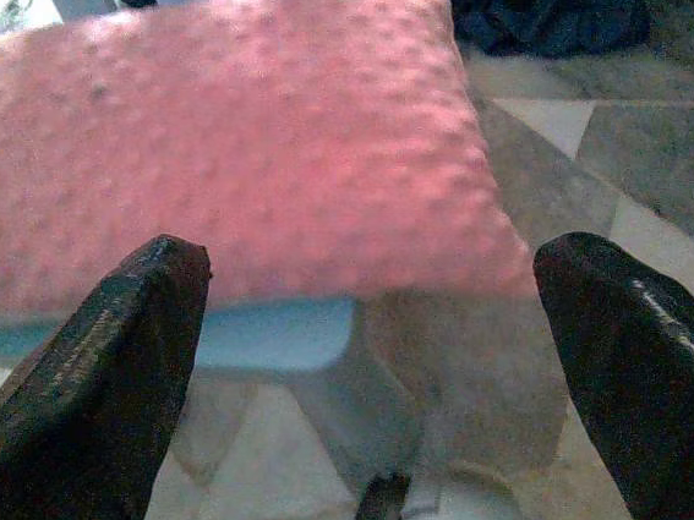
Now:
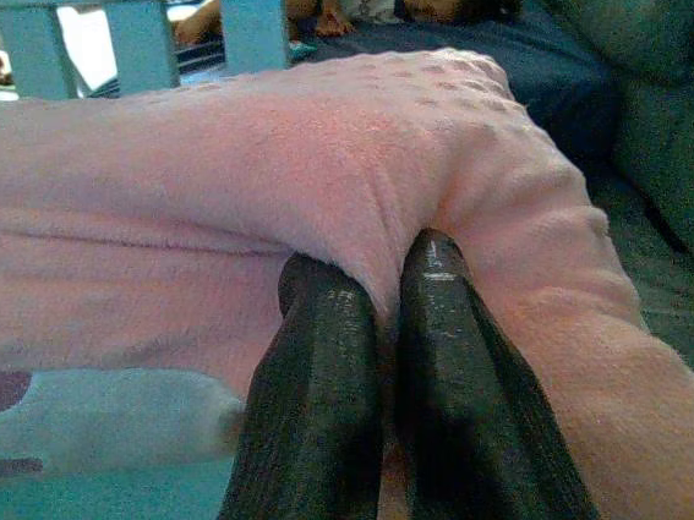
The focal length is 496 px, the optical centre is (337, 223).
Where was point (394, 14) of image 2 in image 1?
out of view
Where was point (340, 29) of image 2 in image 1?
out of view
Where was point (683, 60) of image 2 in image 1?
out of view
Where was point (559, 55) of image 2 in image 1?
out of view
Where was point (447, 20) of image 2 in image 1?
out of view
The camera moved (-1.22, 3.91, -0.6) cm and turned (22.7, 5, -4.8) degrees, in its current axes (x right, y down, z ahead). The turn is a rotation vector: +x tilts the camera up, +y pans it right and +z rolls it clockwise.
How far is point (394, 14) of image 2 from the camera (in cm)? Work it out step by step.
Match in image 1: out of view, so can't triangulate
Depth ~ 106.9 cm
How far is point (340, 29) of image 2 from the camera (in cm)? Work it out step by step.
Match in image 1: out of view, so can't triangulate
Depth ~ 100.2 cm
